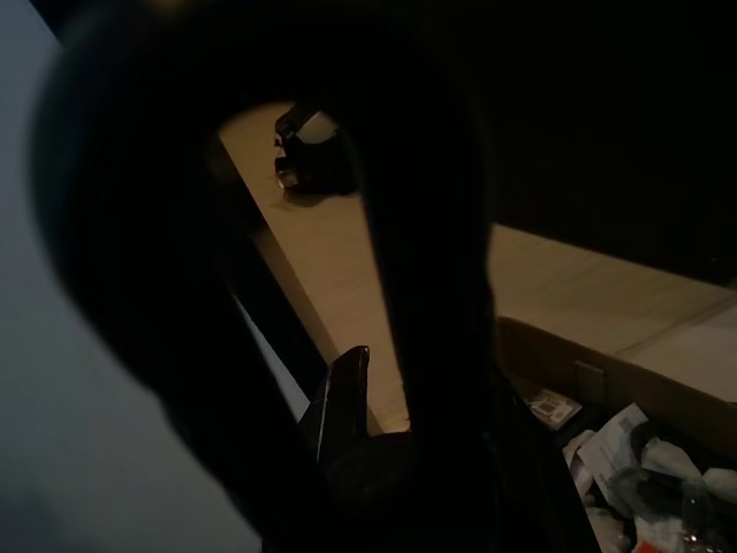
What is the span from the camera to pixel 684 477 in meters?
0.613

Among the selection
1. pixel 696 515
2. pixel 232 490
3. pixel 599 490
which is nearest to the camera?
pixel 232 490

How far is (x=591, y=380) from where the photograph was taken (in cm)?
73.7

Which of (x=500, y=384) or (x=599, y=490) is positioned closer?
(x=500, y=384)

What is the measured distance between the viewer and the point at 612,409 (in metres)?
0.742

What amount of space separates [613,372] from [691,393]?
0.107 meters

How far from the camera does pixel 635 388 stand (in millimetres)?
688

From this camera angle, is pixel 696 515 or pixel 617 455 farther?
pixel 617 455

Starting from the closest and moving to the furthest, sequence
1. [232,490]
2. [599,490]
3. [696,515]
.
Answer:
[232,490] → [696,515] → [599,490]

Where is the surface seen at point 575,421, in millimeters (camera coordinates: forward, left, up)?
(756, -338, -244)

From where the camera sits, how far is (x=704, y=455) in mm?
632

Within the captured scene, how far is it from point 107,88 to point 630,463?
2.612 feet

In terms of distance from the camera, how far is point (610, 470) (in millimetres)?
687

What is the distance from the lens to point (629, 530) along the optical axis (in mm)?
631

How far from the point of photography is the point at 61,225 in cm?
8.5

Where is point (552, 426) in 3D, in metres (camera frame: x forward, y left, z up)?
(0.761, -0.303, -0.255)

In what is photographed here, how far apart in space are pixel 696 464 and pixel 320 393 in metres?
0.737

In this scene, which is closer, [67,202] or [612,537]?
[67,202]

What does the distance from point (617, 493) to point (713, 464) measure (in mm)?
127

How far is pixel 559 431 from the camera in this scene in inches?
29.76

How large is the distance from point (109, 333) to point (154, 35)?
0.197ft

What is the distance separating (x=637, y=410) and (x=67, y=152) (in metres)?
0.812

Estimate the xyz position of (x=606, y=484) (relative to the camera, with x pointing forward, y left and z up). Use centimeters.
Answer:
(68.0, -35.0, -31.2)
